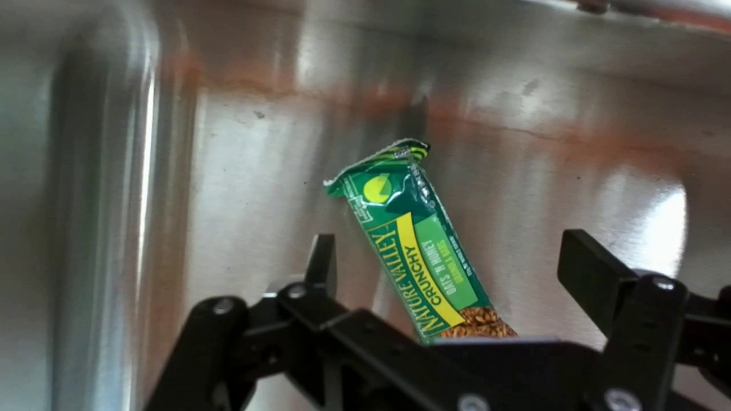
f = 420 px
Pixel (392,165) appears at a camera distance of 201 mm.
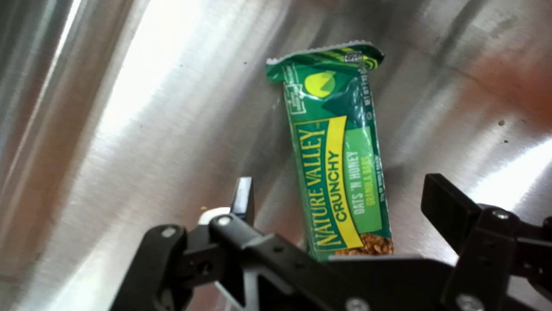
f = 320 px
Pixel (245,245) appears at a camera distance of 96 mm.
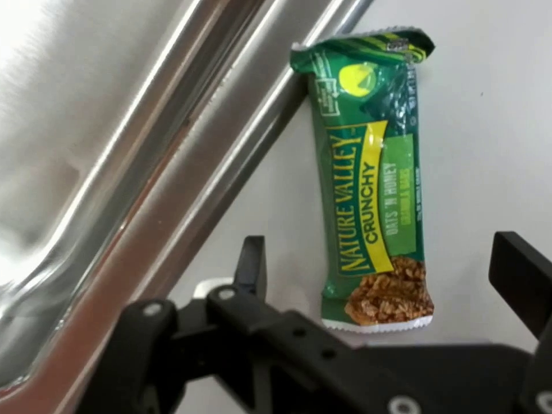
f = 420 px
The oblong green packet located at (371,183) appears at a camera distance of 179 mm.
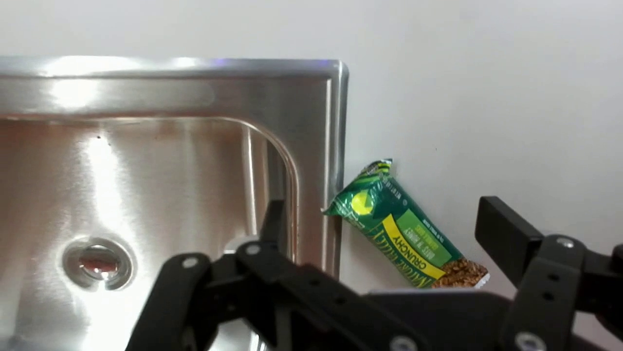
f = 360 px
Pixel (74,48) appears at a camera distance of 209 mm.
